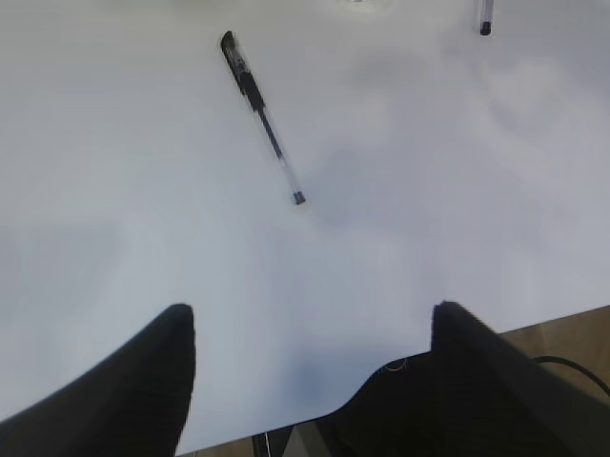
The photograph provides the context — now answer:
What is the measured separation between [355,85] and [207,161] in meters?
0.138

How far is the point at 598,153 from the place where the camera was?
41.3cm

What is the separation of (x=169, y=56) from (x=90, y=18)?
67 mm

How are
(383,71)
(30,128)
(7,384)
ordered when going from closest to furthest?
(7,384) < (30,128) < (383,71)

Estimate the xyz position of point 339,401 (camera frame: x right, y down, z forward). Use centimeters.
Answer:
(2.5, 13.9, 34.7)

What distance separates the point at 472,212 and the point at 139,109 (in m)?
0.278

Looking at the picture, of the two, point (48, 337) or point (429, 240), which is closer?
point (48, 337)

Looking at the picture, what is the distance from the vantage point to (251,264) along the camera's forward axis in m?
0.354

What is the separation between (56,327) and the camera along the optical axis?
32.8cm

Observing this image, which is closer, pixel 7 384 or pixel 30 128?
pixel 7 384

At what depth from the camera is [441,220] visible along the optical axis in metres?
0.382

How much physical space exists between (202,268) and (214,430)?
0.114 meters

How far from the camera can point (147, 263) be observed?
13.53 inches

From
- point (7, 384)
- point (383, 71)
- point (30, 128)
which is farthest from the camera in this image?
point (383, 71)

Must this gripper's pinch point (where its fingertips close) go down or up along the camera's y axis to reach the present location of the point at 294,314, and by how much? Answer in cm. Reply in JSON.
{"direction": "down", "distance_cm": 4.5}

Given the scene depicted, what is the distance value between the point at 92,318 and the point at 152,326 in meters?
0.260

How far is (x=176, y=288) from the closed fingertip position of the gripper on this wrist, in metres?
0.244

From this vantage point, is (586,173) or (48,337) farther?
(586,173)

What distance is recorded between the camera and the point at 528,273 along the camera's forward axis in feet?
1.263

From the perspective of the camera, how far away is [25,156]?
34.4cm

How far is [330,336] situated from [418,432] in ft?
0.316

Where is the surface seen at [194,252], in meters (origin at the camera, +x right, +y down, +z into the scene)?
(-0.083, 0.030, 0.350)

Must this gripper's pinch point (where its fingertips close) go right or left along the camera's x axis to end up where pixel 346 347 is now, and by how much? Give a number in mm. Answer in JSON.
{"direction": "right", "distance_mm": 28}

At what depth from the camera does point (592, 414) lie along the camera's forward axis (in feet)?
0.233

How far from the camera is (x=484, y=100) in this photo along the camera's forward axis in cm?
40.6

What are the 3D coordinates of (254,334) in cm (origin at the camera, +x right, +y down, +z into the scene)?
(-3.7, 9.0, 34.6)

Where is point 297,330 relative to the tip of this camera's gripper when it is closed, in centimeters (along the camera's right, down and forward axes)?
(-0.8, 5.7, 23.0)
